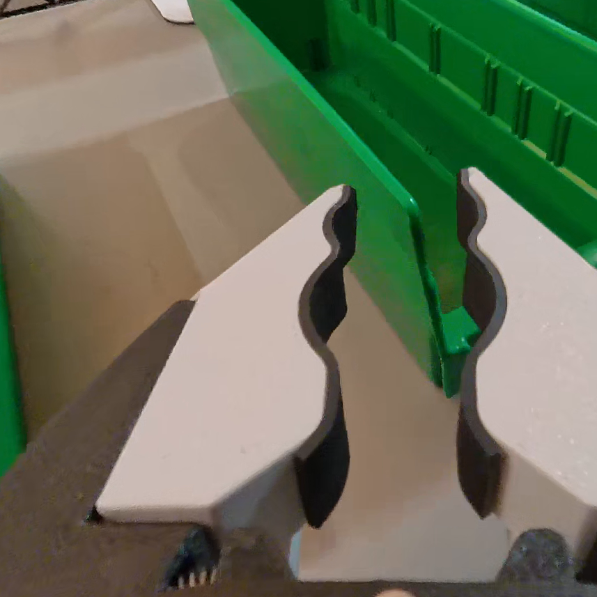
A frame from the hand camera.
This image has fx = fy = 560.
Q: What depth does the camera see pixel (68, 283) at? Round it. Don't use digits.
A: twenty-nine centimetres
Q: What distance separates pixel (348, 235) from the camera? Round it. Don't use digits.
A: thirteen centimetres
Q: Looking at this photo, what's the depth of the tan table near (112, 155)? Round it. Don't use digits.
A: thirty-six centimetres
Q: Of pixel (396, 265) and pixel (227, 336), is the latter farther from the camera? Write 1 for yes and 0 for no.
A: 0
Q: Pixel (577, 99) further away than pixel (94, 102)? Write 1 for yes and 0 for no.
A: 0
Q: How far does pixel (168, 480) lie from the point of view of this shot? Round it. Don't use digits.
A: seven centimetres
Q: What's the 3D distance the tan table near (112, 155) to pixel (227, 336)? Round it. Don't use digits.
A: thirty centimetres
